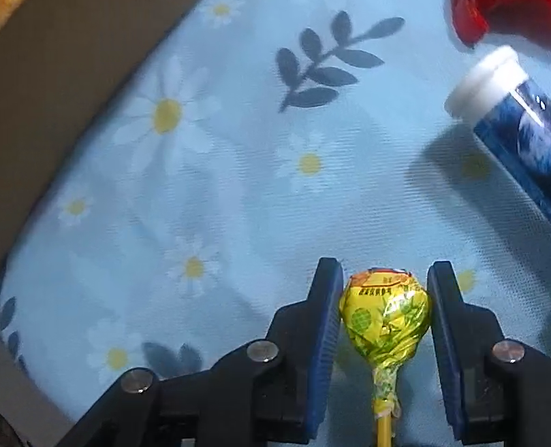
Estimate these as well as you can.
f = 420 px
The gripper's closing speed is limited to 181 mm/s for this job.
Q: Roughly how far is the point located at [61, 22] from the spot at pixel [364, 38] in the actual scene (cm)? Round it.
A: 13 centimetres
Q: Figure out the depth difference between the floral tablecloth located at [218, 124] and the closer yellow lollipop located at [383, 314]
Measure in cm. Round it.
A: 7 centimetres
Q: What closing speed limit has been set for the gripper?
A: 181 mm/s
Q: Depth estimate for the spot at pixel [280, 304], please. Measure in cm. Round it.
A: 15 centimetres
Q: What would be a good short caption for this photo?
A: Gripper holding a wrapped lollipop
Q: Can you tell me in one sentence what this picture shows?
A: A black gripper is around a yellow-wrapped lollipop above a blue cloth with a daisy and leaf pattern, with a white-capped blue container and part of a red object off to the right.
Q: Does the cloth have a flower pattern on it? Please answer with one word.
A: Yes
Q: Are the camera and the point located at [61, 22] more than 20 centimetres apart?
A: no
